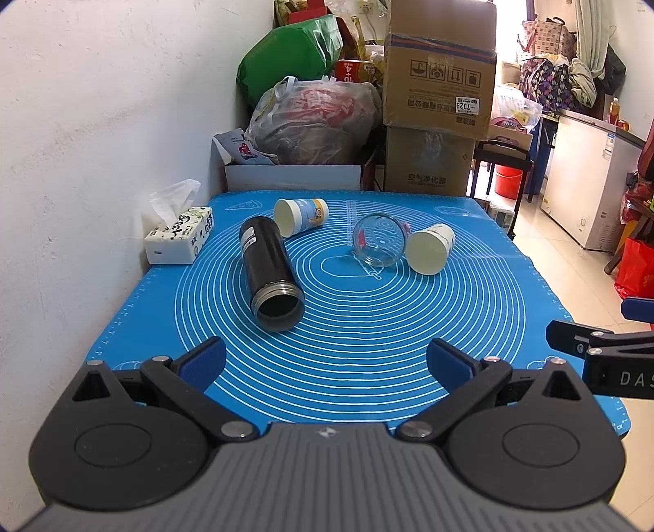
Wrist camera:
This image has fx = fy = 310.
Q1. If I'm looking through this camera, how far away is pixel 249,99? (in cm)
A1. 84.9 cm.

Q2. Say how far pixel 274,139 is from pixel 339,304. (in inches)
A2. 21.9 in.

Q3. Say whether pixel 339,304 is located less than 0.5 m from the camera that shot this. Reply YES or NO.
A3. YES.

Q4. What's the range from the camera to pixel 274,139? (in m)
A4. 0.766 m.

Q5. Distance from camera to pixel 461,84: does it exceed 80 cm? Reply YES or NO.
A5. NO.

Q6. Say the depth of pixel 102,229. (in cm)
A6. 35.7 cm.

